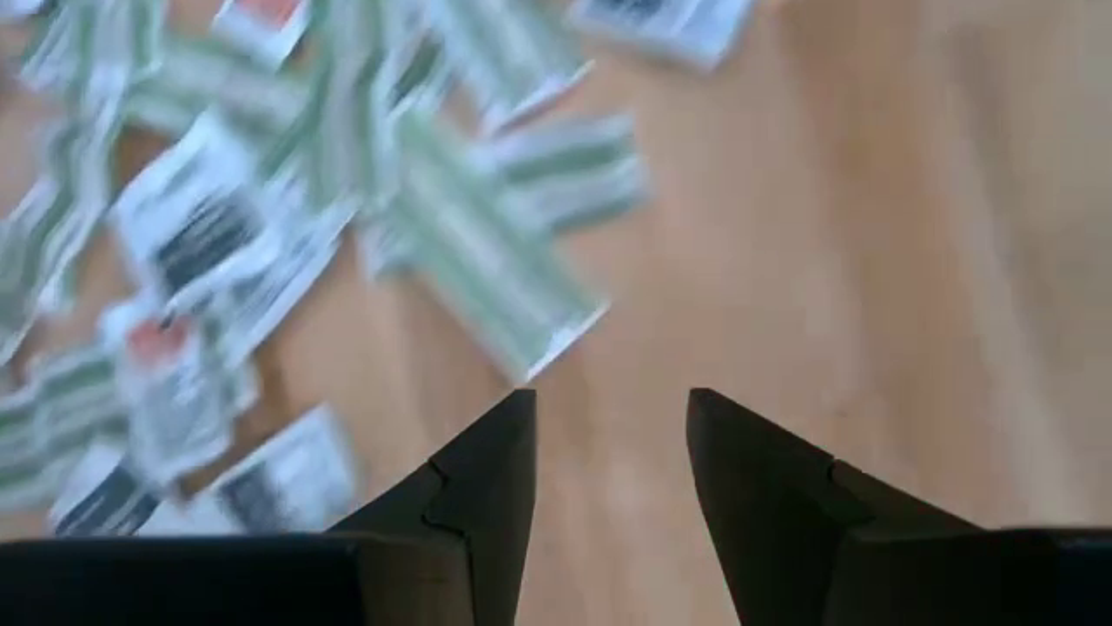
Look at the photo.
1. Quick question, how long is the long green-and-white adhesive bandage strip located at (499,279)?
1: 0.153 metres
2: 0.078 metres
2
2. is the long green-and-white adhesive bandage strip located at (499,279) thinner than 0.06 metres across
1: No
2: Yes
2
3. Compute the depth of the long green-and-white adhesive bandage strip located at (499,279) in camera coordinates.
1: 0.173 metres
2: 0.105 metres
1
